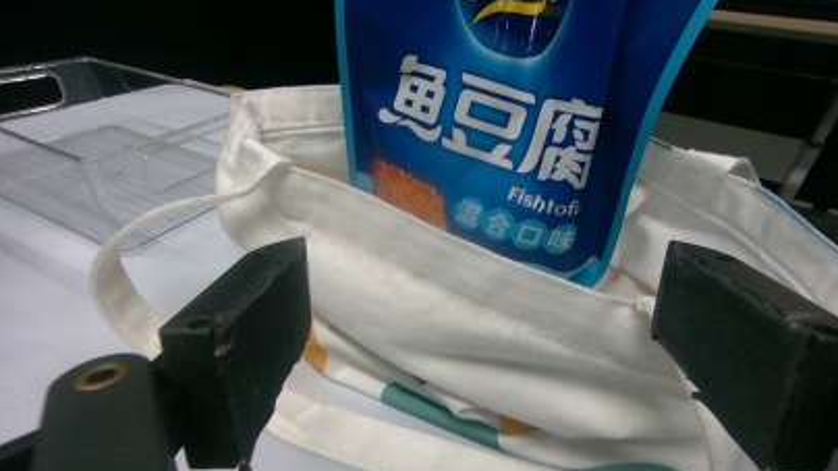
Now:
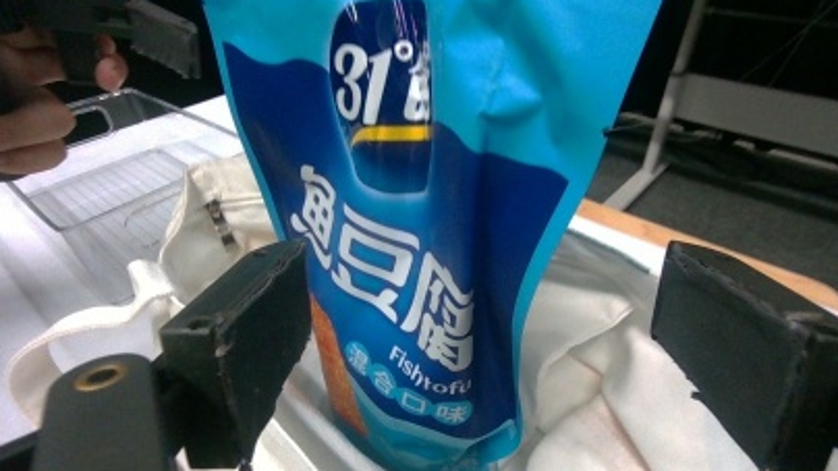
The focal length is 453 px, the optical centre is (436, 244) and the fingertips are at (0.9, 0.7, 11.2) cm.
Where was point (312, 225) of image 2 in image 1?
[408, 112]
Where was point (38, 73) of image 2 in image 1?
out of view
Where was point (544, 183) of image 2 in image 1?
[681, 1]
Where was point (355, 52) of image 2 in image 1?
out of view
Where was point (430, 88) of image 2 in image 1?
out of view
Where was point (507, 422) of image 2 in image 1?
[591, 258]
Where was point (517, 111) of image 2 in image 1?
out of view
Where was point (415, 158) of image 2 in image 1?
[538, 28]
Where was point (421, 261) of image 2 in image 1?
[539, 110]
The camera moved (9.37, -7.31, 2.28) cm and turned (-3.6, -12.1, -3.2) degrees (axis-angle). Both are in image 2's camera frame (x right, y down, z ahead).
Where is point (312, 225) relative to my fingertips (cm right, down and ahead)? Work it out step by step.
In image 1: (408, 112)
Lens distortion: small
Corrected for the turn = (408, 112) rotated by (3.6, 12.1, 3.2) degrees = (513, 80)
Disparity in x = 513 - 312 = 201 px
Pixels from centre = 513 - 436 = 77 px
Depth = (focal length × move right - pixels from centre × move ahead) / disparity = (453 × 9.37 - 77 × 2.28) / 201 = (4244.61 - 175.56) / 201 = 4069.05 / 201 = 20.2 cm
Right of the camera = (x - centre x) × depth / focal length = (312 - 436) × 20.2 / 453 = -5.5 cm
Down from the camera = (y - centre y) × depth / focal length = (225 - 244) × 20.2 / 453 = -0.8 cm
From the fingertips = (right, down, depth) - fingertips = (-5.5, -0.8, 20.2) - (0.9, 0.7, 11.2) = (-6.4, -1.5, 9.0) cm
Between the fingers? no
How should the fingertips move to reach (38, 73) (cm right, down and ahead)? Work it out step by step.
In image 1: out of view, so can't triangulate
Depth by eye ≈ 22.9 cm
Right of the camera ≈ -20.3 cm
Down from the camera ≈ -8.7 cm
From the fingertips = (right, down, depth) - fingertips = (-20.3, -8.7, 22.9) - (0.9, 0.7, 11.2) = (-21.2, -9.4, 11.7) cm
Between the fingers? no
